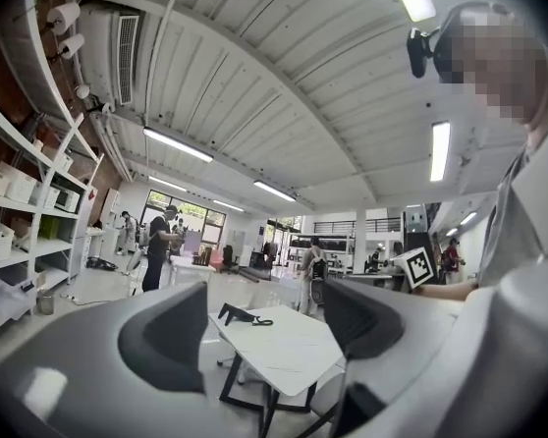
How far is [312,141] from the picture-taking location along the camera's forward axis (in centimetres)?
209.3

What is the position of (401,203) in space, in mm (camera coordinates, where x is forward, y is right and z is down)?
(2976, 3105, -328)

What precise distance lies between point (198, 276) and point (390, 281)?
100.69 inches

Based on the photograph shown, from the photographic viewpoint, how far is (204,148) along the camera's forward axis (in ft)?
8.204

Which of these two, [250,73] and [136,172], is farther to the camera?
[136,172]

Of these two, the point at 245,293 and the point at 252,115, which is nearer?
the point at 252,115

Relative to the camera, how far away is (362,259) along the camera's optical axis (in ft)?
11.154

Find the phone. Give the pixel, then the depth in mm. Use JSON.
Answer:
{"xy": [236, 312], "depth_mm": 830}

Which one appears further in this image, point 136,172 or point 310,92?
point 136,172

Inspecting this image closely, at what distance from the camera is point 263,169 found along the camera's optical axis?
3.149m

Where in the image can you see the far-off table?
(288, 350)

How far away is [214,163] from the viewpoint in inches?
124.28

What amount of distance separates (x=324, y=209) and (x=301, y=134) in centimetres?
298.3

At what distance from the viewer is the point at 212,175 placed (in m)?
3.786

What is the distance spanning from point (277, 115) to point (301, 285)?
10.246 feet

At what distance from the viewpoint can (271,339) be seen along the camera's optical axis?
696 millimetres

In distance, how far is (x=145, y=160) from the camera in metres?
3.132

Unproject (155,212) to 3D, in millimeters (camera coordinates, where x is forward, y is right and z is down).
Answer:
(4261, -4079, -171)

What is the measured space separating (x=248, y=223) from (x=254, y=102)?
429.6cm
